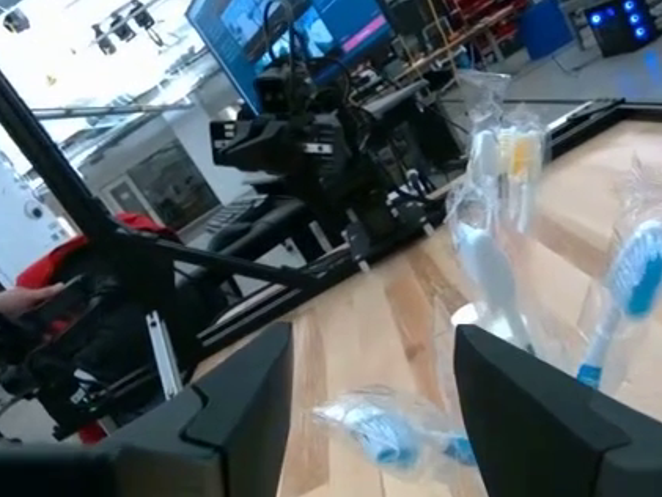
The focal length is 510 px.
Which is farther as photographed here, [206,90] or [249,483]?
[206,90]

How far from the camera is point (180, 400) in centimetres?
7.1

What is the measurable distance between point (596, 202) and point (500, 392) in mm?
545

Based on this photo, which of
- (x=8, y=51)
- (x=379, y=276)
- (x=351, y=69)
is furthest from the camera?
(x=8, y=51)

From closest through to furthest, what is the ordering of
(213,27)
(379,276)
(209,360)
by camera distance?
(379,276), (209,360), (213,27)

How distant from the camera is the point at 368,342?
55.3 centimetres

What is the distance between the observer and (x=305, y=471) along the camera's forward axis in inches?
16.33

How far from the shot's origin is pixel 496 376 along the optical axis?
3.25 inches

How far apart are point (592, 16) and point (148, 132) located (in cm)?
438.9

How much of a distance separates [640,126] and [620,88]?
3.680 m

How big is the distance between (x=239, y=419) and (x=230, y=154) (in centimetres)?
50.4

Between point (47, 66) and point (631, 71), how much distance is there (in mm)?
5127

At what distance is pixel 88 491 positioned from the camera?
0.034 m

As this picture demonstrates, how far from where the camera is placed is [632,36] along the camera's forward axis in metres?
4.499

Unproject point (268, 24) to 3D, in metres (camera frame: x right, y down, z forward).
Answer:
(-0.164, -0.586, 1.337)

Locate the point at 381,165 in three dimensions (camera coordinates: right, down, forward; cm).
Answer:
(7.3, -12.0, 74.7)

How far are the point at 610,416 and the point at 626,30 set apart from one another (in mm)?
5483

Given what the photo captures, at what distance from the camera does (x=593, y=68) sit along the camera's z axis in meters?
4.701

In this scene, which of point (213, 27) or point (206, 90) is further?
point (206, 90)

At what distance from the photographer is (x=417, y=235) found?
76.8cm

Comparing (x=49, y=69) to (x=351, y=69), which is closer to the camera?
(x=351, y=69)

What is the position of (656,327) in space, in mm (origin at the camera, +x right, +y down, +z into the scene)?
(223, 54, 348)

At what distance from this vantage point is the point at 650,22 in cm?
441.8
